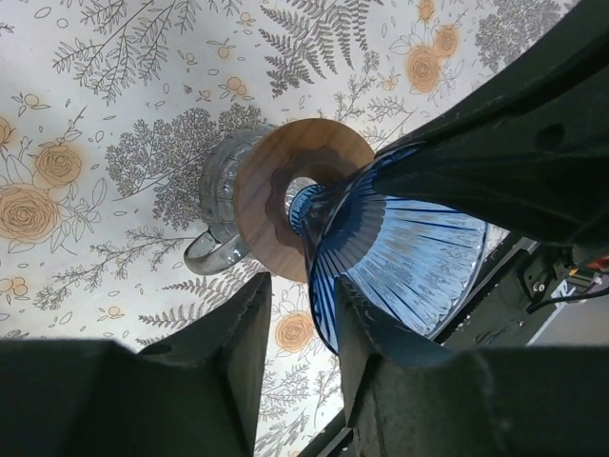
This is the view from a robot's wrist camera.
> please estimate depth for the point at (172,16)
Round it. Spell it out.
Twenty-seven centimetres.
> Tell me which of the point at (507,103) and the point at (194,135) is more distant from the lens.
The point at (194,135).
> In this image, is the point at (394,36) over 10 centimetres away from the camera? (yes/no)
Yes.
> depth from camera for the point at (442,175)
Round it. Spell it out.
Thirteen centimetres.
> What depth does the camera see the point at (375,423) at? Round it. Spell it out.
Seven centimetres.
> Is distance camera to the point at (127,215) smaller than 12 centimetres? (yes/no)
No.
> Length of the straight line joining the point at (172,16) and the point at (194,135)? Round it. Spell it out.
Nine centimetres.
